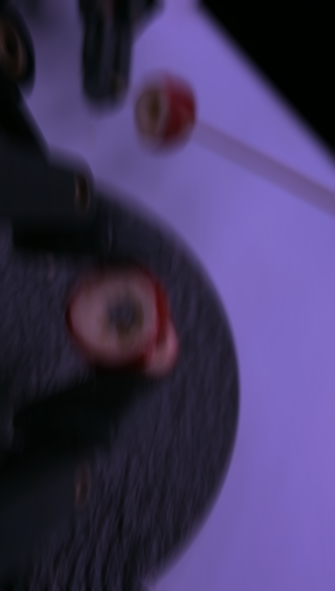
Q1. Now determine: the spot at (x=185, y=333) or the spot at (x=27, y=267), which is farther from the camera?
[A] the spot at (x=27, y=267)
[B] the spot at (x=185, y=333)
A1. B

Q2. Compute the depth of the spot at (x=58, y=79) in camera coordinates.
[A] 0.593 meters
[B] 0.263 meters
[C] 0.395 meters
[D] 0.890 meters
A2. B

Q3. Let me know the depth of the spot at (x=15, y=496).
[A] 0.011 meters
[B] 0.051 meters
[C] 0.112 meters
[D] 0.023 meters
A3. B

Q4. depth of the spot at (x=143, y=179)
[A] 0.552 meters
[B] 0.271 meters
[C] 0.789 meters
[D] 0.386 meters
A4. B

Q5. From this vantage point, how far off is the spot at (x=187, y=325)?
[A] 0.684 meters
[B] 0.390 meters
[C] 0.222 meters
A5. C

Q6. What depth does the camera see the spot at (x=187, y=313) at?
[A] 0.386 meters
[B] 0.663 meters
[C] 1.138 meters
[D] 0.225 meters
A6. D

